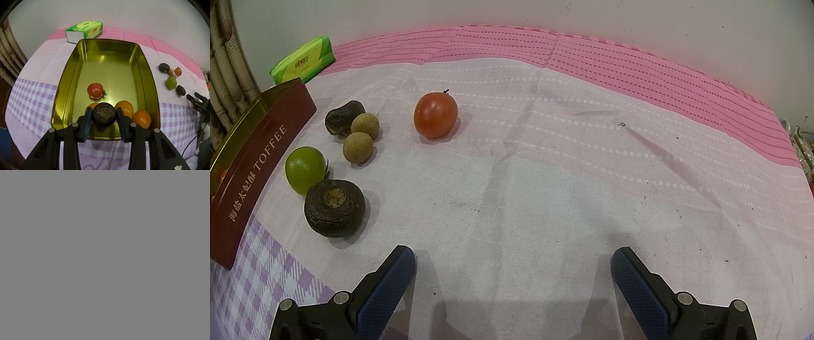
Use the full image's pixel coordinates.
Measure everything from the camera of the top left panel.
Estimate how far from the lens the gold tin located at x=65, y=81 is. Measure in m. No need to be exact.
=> 0.15 metres
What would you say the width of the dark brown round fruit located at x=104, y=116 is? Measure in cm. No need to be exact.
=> 4 centimetres
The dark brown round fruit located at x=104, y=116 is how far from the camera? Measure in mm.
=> 103 millimetres
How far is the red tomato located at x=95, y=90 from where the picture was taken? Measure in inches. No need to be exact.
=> 6 inches
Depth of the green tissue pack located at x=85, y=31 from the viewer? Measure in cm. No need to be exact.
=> 21 centimetres
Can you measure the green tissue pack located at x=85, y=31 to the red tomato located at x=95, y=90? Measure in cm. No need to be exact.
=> 20 centimetres
